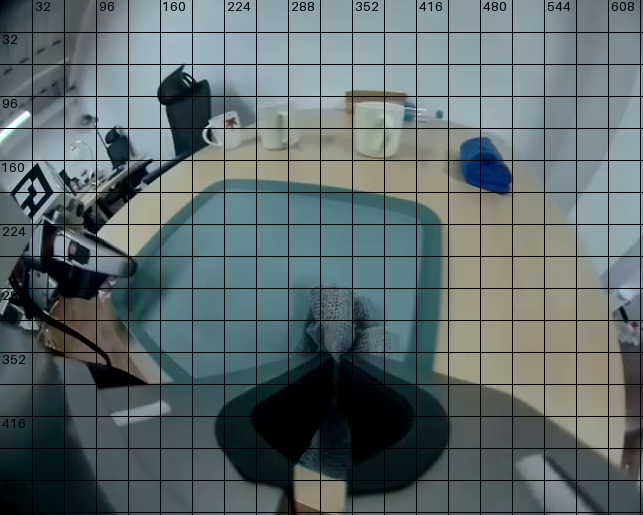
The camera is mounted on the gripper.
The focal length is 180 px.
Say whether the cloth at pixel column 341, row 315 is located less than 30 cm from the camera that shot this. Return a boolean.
true

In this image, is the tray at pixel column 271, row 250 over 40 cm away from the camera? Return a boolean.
false

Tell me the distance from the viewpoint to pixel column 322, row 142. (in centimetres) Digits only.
37.3

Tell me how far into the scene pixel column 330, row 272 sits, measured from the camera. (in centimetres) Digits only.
15.6

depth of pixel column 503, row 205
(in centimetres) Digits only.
18.6

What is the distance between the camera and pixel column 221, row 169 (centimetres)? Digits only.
35.6

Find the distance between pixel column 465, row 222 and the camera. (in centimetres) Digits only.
17.4

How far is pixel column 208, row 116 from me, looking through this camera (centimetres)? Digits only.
71.4

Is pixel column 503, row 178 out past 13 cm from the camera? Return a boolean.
true

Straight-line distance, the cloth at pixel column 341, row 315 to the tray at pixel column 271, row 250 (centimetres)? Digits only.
10.2

